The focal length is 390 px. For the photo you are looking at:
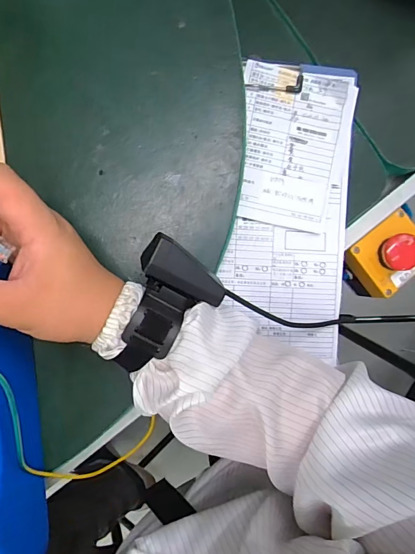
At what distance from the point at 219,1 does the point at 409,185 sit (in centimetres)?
25.7

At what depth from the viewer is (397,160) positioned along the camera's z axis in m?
0.423

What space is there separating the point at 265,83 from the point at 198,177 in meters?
0.126

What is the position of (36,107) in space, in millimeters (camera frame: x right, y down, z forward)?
(-144, -143, 338)

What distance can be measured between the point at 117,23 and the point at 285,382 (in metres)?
0.326

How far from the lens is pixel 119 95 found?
34.1 centimetres

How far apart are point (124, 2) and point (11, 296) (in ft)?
0.876

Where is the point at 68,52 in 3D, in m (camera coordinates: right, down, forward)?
(-0.117, -0.189, 0.339)

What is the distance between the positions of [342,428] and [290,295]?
16.0 centimetres

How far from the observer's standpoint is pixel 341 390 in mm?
282

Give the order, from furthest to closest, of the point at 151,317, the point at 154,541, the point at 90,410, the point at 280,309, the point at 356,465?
the point at 280,309 > the point at 90,410 > the point at 154,541 > the point at 151,317 > the point at 356,465

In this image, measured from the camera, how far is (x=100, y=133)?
0.341 m

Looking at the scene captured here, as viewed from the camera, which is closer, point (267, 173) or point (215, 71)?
point (215, 71)

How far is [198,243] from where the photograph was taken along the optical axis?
1.141 feet

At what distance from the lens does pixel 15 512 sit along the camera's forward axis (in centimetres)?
29.5

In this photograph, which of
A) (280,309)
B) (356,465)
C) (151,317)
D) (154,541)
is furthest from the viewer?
(280,309)

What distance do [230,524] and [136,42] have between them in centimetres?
41.0

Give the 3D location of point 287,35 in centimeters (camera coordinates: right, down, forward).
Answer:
(7.9, -23.8, 39.2)

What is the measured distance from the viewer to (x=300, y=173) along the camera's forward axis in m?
0.390

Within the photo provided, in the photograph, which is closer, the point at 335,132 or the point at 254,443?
the point at 254,443

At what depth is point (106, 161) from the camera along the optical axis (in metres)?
0.341

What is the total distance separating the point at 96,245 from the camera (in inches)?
13.36

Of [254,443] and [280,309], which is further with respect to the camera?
[280,309]
